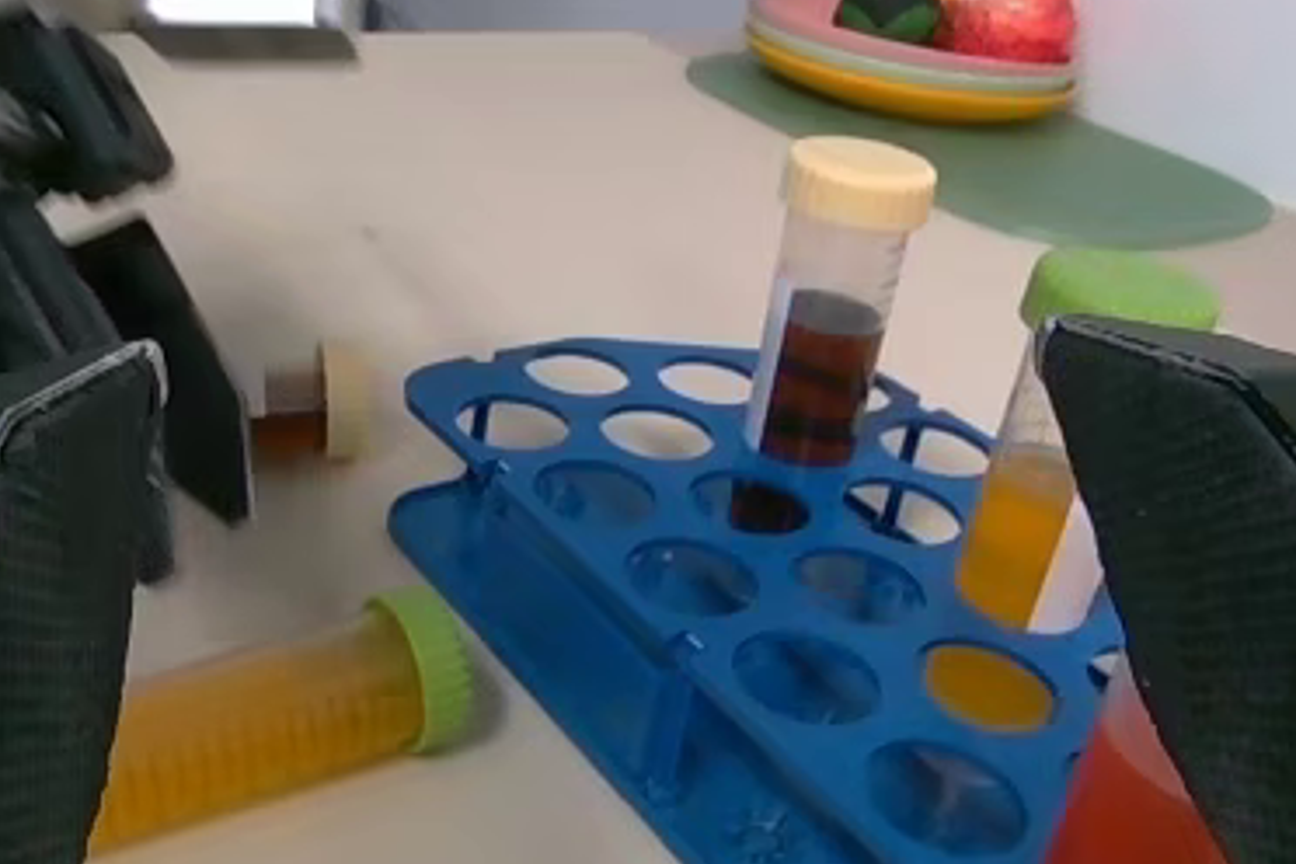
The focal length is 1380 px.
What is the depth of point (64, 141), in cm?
25.2
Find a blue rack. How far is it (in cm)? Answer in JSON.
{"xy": [736, 674], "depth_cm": 26.5}
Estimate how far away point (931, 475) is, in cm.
33.4
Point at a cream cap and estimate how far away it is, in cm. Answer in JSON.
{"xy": [844, 179], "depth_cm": 30.2}
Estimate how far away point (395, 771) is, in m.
0.286
